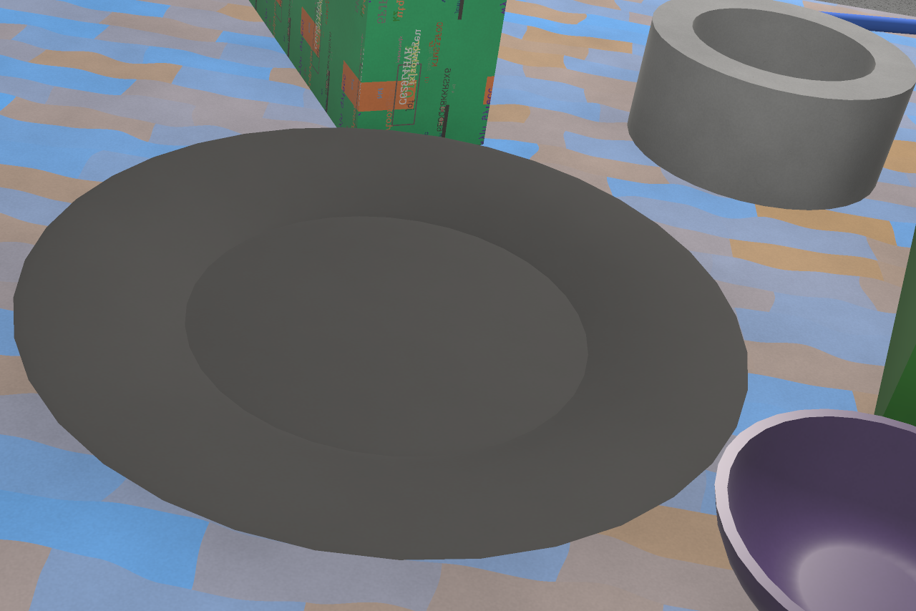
depth to the plate near (380, 343):
33.1 centimeters.
depth to the point at (886, 368):
35.6 centimeters.
depth to the point at (774, 446):
28.9 centimeters.
depth to the point at (96, 140):
41.7 centimeters.
